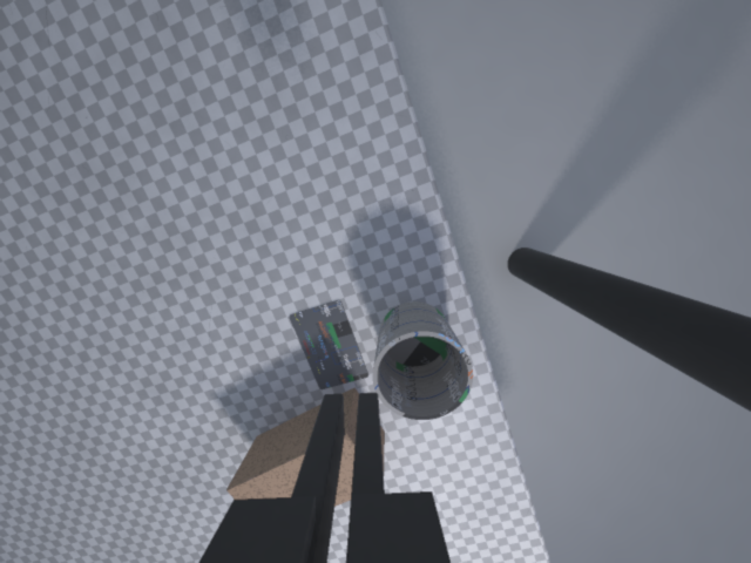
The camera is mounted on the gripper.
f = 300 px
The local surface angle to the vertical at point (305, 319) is 90°.
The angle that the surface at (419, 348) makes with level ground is 0°.
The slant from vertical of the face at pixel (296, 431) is 0°.
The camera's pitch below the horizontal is 75°.
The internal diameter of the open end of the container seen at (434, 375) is 0.066m.
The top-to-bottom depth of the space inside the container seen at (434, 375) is 0.068m.
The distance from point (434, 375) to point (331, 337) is 0.103m.
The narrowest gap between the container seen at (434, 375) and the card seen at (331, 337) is 0.021m.
